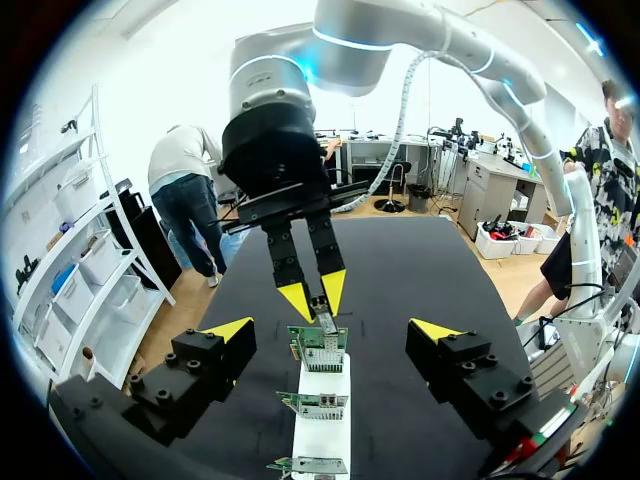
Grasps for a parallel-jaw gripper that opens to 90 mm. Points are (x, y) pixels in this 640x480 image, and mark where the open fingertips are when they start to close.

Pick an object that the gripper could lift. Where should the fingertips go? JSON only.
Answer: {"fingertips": [[283, 335], [353, 337]]}

